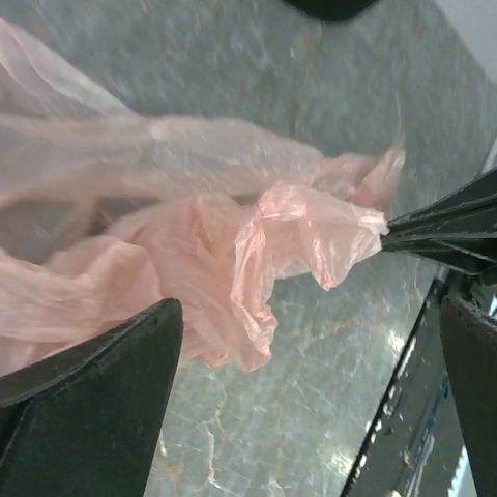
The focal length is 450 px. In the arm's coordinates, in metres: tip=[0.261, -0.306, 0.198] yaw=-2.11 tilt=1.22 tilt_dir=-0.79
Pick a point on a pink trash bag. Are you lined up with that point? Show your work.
Pink trash bag: at (67, 209)
Going straight down, the gripper lands at: (209, 327)
Offset right in the picture ≈ -0.064 m
Offset up in the picture ≈ 0.074 m
Picture right, in the arm's axes = (cos(yaw), sin(yaw)) = (cos(-2.11), sin(-2.11)) = (-0.513, -0.858)
Picture up, in the arm's axes = (-sin(yaw), cos(yaw)) = (0.858, -0.513)
Move = offset right × picture right + offset up × picture up = -0.064 × (-0.513, -0.858) + 0.074 × (0.858, -0.513) = (0.096, 0.017) m
New position = tip + move = (0.261, -0.306) + (0.096, 0.017) = (0.357, -0.289) m
Length of the move = √(0.096² + 0.017²) = 0.097 m
Lined up (within 0.02 m)? 0.097 ≥ 0.02, so no
